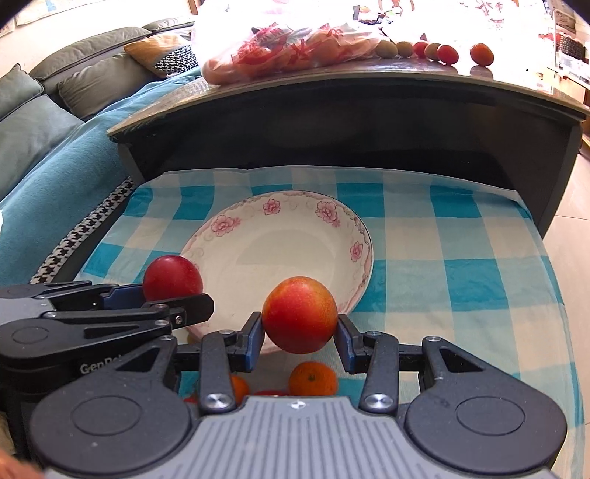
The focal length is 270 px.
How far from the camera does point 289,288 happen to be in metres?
0.13

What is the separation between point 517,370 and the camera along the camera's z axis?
0.476ft

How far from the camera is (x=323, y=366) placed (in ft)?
0.58

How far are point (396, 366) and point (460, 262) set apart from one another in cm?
19.6

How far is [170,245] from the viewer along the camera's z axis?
12.62 inches

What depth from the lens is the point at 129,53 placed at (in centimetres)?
85.2

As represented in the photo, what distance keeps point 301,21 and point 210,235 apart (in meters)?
0.27

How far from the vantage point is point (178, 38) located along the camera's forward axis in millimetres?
988

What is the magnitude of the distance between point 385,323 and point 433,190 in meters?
0.18

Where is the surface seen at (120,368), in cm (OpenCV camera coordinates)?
(-5.3, 3.3, 6.4)

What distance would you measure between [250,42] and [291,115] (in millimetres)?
98

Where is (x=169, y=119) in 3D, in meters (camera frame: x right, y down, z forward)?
(-0.156, -0.167, 0.276)

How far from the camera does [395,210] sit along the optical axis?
28.6 centimetres

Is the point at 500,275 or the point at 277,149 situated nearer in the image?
the point at 500,275

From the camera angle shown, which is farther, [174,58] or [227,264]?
[174,58]

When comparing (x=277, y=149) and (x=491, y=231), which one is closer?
(x=491, y=231)

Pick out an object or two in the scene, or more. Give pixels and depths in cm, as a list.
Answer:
- dark table (350,96): 23.7 cm
- red-orange plum (299,314): 12.2 cm
- blue checked cloth (460,276): 21.5 cm
- mandarin (312,378): 16.7 cm

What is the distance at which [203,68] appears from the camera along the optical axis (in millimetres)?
258
